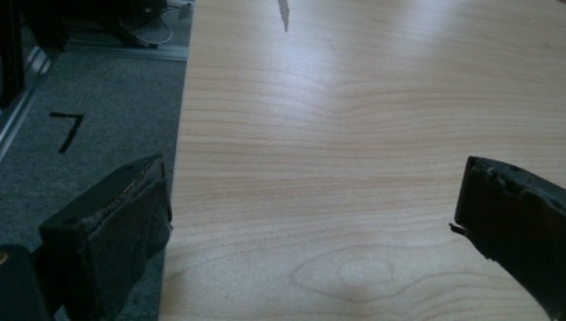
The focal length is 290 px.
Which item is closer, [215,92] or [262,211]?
[262,211]

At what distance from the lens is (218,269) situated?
0.346 feet

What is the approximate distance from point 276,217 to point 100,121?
1107mm

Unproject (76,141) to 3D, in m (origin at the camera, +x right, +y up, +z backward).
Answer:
(-0.675, 0.062, -0.945)

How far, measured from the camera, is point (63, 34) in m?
1.168

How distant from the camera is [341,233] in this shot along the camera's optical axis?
0.125 metres

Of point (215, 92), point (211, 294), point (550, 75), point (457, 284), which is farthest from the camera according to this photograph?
point (550, 75)

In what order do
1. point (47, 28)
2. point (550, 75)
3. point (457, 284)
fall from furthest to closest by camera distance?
point (47, 28) > point (550, 75) > point (457, 284)

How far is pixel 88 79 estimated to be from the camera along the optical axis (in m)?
1.124

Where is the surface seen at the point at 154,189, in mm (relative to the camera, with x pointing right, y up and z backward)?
(-34, -8, -77)

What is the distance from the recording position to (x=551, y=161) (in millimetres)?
186

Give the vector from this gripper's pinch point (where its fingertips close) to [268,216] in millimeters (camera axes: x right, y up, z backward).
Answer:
(-16, -17, -10)

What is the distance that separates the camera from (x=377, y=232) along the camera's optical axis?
5.08 inches

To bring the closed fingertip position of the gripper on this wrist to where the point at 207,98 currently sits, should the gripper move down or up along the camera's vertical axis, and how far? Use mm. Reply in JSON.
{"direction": "up", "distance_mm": 40}

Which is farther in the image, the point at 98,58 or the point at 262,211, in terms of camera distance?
the point at 98,58

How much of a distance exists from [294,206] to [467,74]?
0.680 feet

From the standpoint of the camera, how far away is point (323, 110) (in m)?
0.171

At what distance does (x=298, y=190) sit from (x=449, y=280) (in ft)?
0.242

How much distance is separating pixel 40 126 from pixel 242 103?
111.6 centimetres

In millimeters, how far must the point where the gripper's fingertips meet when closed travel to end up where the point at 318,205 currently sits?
24

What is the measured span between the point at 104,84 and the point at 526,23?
126.2 cm

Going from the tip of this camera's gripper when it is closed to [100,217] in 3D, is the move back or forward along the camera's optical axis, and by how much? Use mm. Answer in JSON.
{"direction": "back", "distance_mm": 55}

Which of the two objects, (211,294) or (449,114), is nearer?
(211,294)

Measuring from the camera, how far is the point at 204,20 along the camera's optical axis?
20.7 cm

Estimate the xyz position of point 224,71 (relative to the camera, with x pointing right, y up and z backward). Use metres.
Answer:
(-0.034, 0.053, -0.175)

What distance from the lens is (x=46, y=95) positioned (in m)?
1.034

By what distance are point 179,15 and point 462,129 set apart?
1.669 m
